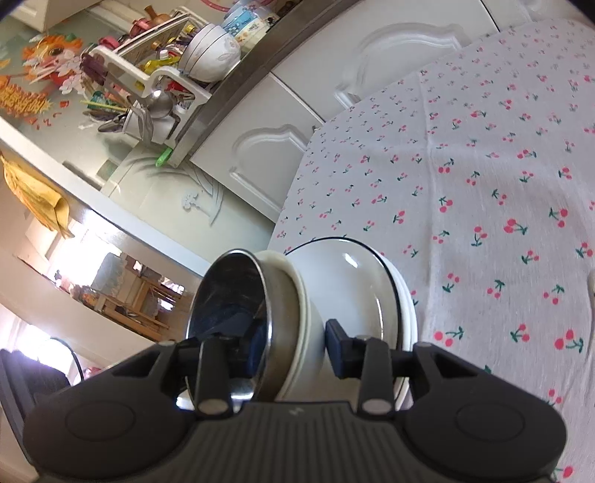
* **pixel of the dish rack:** (160, 86)
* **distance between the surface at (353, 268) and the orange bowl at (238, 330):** No orange bowl in view.
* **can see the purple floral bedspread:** NO.
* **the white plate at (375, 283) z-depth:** 0.14 metres.
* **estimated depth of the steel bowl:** 0.17 metres.
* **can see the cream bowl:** YES.
